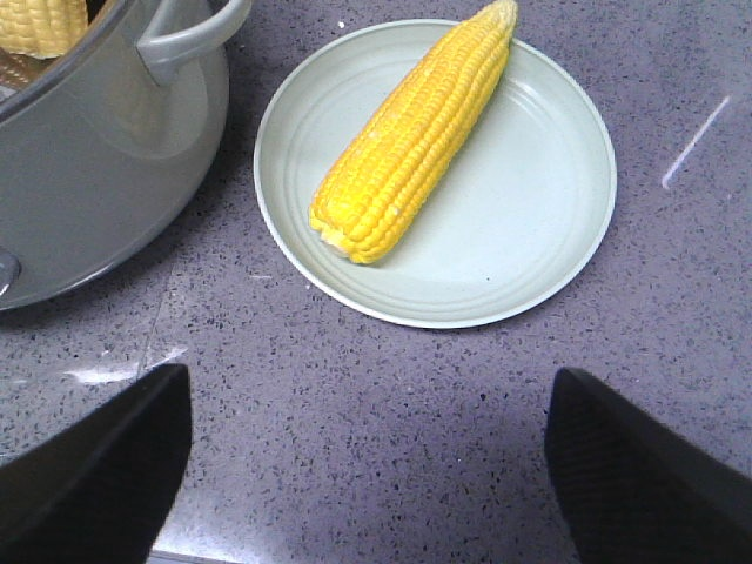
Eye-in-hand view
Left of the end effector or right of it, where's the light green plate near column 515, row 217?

right

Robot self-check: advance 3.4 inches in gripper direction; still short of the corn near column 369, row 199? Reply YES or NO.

YES

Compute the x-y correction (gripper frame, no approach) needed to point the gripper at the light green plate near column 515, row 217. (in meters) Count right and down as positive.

0.079, 0.022

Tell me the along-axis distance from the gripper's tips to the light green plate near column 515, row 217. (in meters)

0.211

